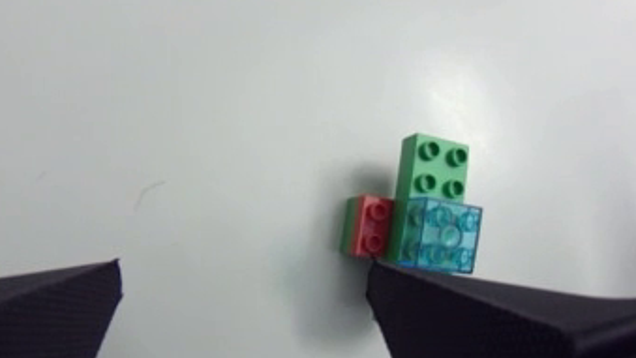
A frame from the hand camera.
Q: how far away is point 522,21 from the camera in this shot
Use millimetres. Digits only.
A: 293
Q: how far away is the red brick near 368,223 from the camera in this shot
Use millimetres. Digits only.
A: 220
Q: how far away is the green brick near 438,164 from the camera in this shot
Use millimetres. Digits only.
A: 202
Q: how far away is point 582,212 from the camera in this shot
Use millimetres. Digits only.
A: 287
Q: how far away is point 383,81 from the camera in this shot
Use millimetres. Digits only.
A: 258
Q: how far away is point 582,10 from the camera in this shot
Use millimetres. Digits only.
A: 316
